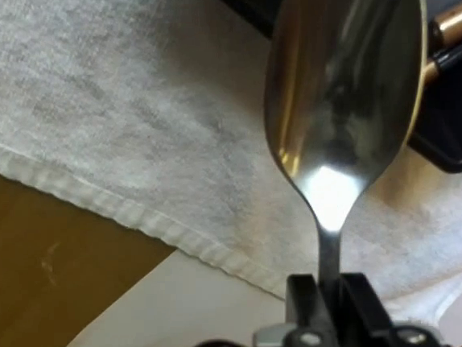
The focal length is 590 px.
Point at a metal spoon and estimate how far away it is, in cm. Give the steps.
Position in the image: (348, 37)
Edge pixels: (265, 115), (409, 134)
Size in the image = sqrt((409 - 265)^2 + (134 - 115)^2) = 145 px
True size: about 3.9 cm
Depth = focal length * true size / size in the image = 590 * 3.9 / 145 = 15.9 cm
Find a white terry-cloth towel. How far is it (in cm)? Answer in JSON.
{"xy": [69, 65], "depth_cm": 25.9}
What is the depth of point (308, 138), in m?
0.163
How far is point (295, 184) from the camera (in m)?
0.166
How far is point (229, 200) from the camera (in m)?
0.315
